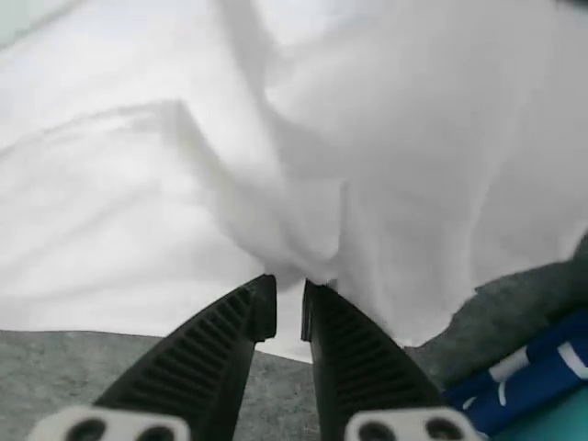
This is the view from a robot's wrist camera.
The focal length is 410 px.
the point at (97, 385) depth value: 17.3 centimetres
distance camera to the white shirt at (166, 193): 12.3 centimetres
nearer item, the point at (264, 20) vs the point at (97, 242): the point at (264, 20)
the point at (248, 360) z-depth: 11.1 centimetres
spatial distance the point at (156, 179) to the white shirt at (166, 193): 0.5 centimetres
